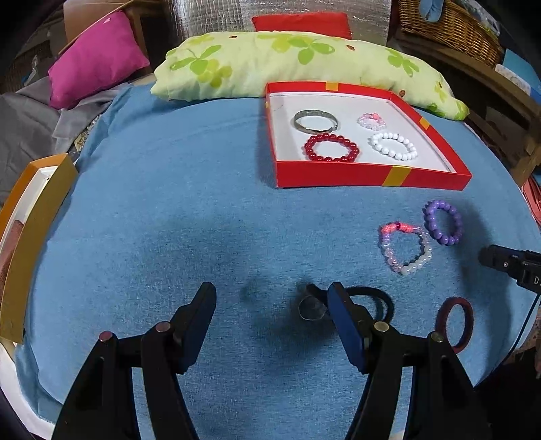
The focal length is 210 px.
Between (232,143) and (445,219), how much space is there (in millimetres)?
271

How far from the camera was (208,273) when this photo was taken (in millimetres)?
153

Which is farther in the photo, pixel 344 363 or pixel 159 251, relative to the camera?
pixel 159 251

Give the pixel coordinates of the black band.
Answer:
(372, 301)

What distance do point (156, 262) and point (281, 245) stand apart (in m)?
0.109

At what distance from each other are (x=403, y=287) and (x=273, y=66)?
0.397 meters

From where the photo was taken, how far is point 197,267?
0.156 meters

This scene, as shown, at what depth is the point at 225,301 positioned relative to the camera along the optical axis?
142 millimetres

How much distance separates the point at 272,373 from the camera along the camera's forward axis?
115mm

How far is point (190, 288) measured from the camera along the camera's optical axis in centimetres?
14.7

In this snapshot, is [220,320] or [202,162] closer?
[220,320]

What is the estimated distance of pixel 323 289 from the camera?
0.143m

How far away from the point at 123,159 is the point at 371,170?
0.352 metres

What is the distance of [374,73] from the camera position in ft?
0.932

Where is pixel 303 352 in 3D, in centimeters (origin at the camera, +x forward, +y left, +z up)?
(12.1, -2.2, -8.0)

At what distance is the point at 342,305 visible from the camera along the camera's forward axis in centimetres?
9.2

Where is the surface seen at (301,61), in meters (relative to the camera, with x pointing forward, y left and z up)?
(0.288, -0.058, 0.320)

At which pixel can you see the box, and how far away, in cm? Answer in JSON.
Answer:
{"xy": [372, 176], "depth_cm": 18.0}

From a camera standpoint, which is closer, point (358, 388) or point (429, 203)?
point (358, 388)
